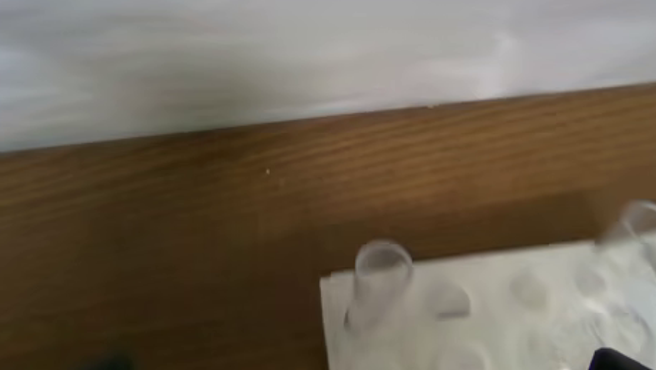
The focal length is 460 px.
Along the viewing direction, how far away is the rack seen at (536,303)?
Roughly 16 cm.
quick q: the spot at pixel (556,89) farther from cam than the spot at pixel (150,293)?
Yes.
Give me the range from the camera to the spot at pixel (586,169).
Roughly 30 cm.
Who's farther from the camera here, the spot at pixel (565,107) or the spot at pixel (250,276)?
The spot at pixel (565,107).
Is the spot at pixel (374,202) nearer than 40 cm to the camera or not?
Yes.
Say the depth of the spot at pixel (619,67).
Roughly 31 cm.
